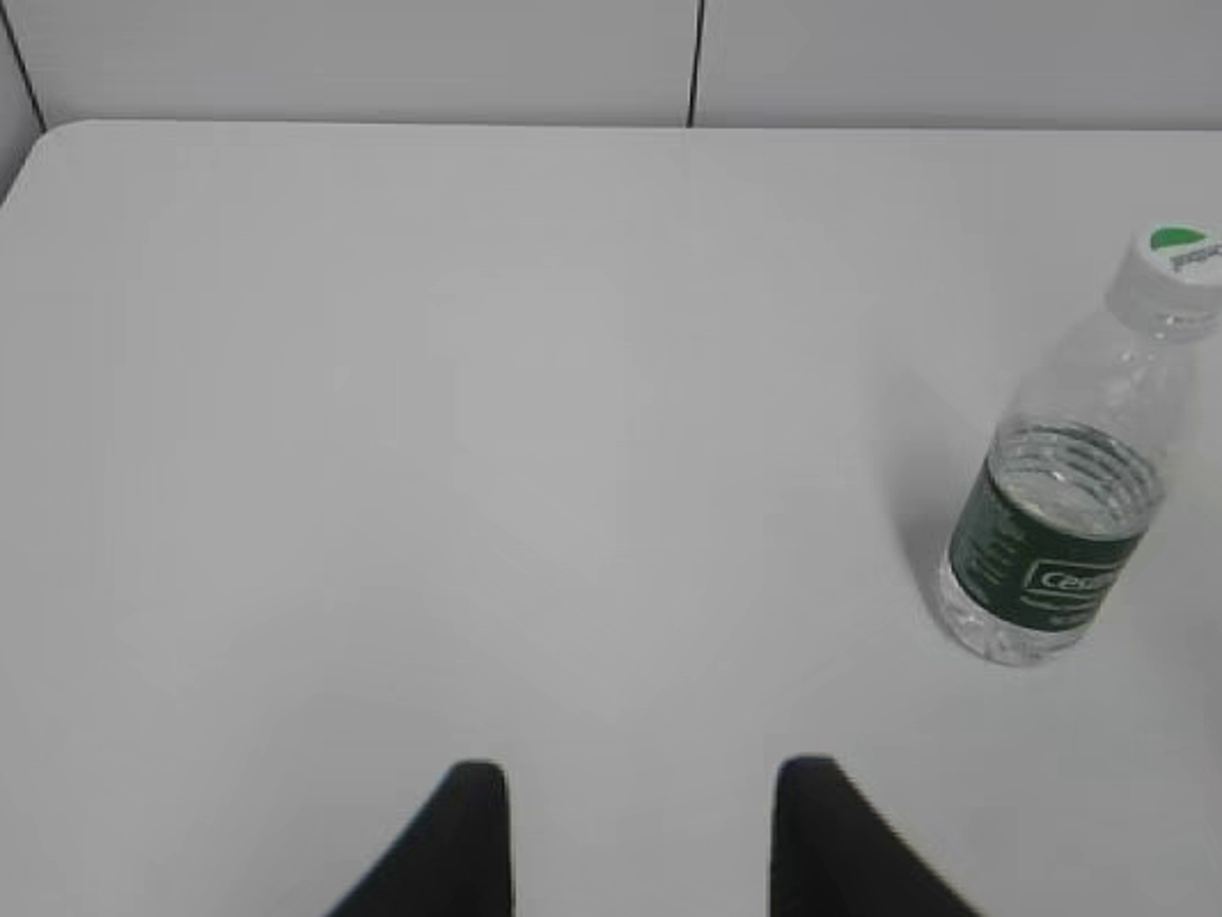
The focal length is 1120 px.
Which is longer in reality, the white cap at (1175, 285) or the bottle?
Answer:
the bottle
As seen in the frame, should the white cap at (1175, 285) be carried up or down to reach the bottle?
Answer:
down
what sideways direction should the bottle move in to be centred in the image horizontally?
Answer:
left
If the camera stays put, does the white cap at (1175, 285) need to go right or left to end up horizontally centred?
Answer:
left
